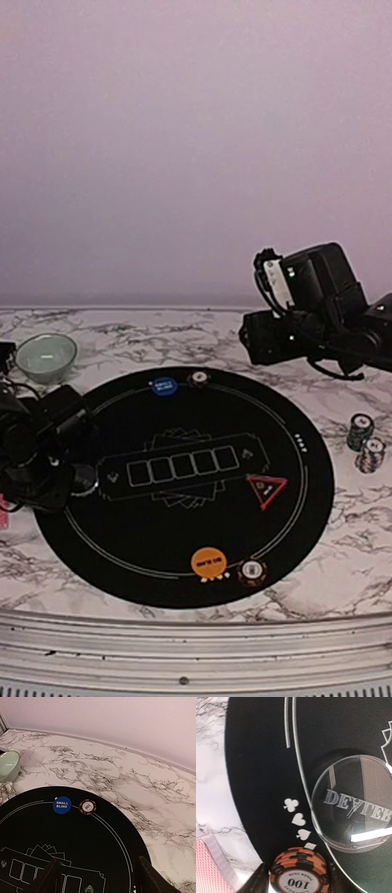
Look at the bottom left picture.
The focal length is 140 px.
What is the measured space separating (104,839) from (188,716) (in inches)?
15.36

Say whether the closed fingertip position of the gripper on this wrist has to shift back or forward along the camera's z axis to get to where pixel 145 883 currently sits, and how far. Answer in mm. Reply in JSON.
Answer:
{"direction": "back", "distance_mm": 22}

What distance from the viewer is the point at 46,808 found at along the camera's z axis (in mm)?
347

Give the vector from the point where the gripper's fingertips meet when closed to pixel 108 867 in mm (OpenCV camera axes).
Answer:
(23, 104, 181)

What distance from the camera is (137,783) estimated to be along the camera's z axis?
0.39m

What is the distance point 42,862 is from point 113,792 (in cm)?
24.9

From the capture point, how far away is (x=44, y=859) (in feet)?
0.92

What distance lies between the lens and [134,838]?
306 mm

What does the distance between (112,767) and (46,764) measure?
0.21 metres

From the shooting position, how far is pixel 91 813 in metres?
0.33

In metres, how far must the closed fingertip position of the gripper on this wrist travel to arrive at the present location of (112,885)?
0.21

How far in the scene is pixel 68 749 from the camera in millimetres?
463

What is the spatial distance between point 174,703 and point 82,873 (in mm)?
470

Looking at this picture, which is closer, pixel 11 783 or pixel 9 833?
pixel 9 833

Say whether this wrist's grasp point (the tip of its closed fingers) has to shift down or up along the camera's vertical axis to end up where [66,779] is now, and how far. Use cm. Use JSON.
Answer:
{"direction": "up", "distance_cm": 9.6}

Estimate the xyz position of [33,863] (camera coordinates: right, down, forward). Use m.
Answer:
(-0.148, 0.159, 0.276)

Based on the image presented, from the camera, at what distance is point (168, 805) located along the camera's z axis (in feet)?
1.14

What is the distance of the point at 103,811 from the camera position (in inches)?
13.43

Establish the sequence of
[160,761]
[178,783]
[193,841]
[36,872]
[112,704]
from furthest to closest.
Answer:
1. [160,761]
2. [178,783]
3. [112,704]
4. [193,841]
5. [36,872]

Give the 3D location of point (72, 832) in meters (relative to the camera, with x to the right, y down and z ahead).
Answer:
(-0.060, 0.086, 0.315)

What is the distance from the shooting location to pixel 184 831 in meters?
0.31

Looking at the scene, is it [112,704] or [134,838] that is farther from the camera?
[112,704]

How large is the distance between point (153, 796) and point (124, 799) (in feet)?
0.26

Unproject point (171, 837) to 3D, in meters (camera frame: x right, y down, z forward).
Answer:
(0.180, 0.105, 0.304)

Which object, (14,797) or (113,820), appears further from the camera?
(14,797)

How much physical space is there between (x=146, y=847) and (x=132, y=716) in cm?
36.4

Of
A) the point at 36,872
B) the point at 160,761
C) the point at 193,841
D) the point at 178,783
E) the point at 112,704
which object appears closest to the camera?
the point at 36,872
